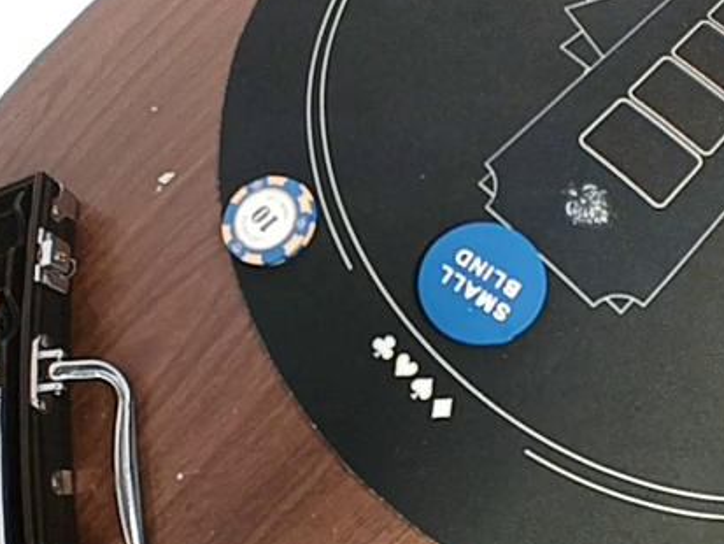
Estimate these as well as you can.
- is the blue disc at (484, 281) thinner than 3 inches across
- Yes.
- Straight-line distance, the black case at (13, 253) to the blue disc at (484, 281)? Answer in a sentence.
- That's roughly 8.3 inches.
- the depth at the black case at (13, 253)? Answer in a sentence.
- It's 9.4 inches away.
